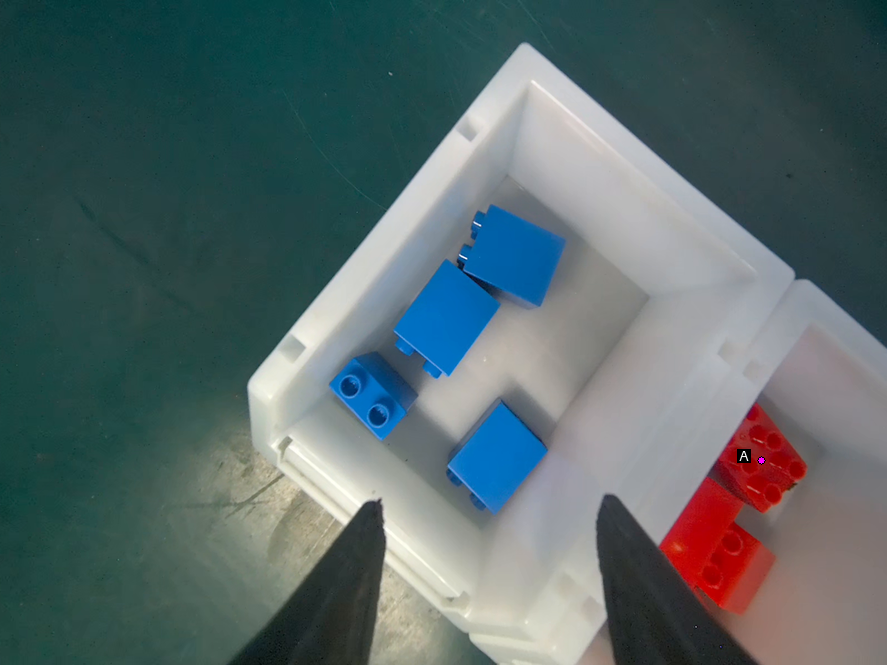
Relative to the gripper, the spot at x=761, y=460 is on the right.
